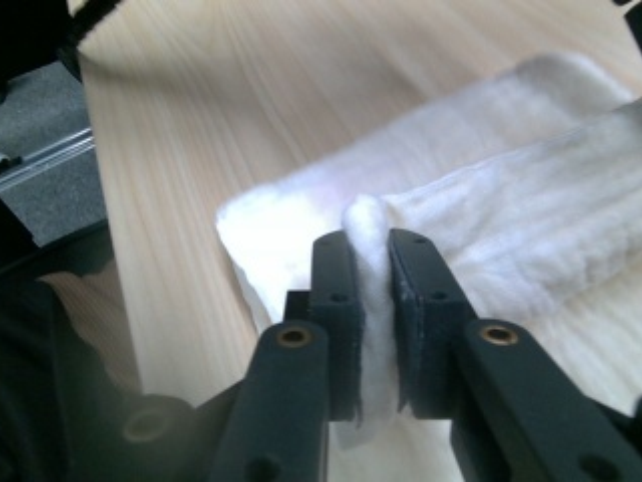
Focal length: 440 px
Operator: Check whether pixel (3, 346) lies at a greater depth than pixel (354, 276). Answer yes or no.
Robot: yes
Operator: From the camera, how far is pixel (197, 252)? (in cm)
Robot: Pixel (197, 252) has a depth from the camera of 16.9 cm.
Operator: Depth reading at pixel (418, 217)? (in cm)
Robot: Pixel (418, 217) is at a depth of 13.9 cm.
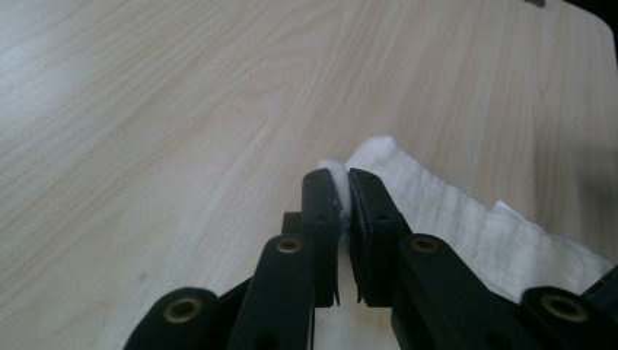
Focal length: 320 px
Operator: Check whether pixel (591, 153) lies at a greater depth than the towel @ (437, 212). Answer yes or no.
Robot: yes
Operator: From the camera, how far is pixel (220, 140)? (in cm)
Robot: Pixel (220, 140) has a depth from the camera of 16.4 cm.
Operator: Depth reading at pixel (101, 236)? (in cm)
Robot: Pixel (101, 236) is at a depth of 13.0 cm.
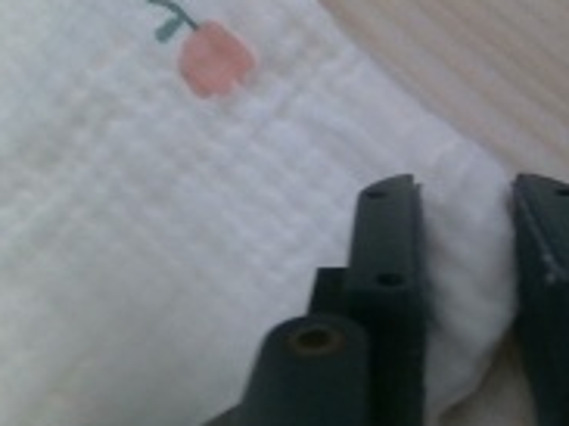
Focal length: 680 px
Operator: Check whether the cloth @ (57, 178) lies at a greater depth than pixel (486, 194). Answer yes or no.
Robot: yes
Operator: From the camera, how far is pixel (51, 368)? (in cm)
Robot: Pixel (51, 368) has a depth from the camera of 10.9 cm.
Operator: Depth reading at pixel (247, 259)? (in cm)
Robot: Pixel (247, 259) is at a depth of 10.3 cm.
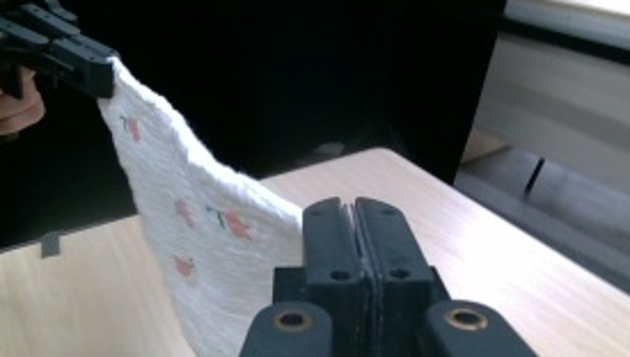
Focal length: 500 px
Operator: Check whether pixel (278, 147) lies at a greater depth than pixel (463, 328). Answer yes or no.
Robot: yes
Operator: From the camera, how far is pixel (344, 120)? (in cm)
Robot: Pixel (344, 120) has a depth from the camera of 142.5 cm.
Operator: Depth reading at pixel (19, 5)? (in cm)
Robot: Pixel (19, 5) is at a depth of 31.3 cm.
